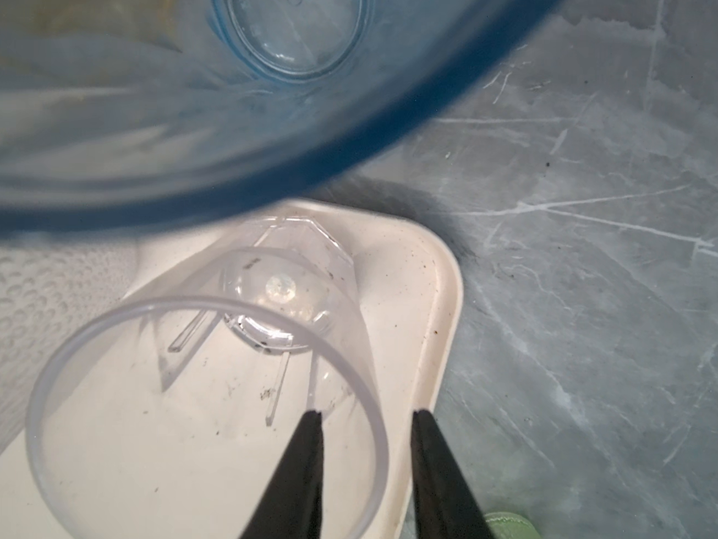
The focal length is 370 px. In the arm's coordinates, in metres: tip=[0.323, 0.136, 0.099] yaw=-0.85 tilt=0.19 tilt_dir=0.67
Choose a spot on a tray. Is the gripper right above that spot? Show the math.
Tray: at (447, 310)
Spot straight below the gripper: (367, 282)
Offset right in the picture ≈ 0.036 m
Offset up in the picture ≈ -0.012 m
Picture right, in the arm's axes = (cos(yaw), sin(yaw)) = (cos(-0.85), sin(-0.85)) = (0.660, -0.751)
Picture up, in the arm's axes = (-sin(yaw), cos(yaw)) = (0.751, 0.660)
Move = offset right * picture right + offset up * picture up = 0.036 * (0.660, -0.751) + (-0.012) * (0.751, 0.660) = (0.015, -0.035) m
New position = tip + move = (0.323, 0.136) + (0.015, -0.035) = (0.338, 0.101) m
Length of the move = sqrt(0.015^2 + (-0.035)^2) = 0.038 m
Lined up (within 0.02 m)? 0.038 >= 0.02, so no
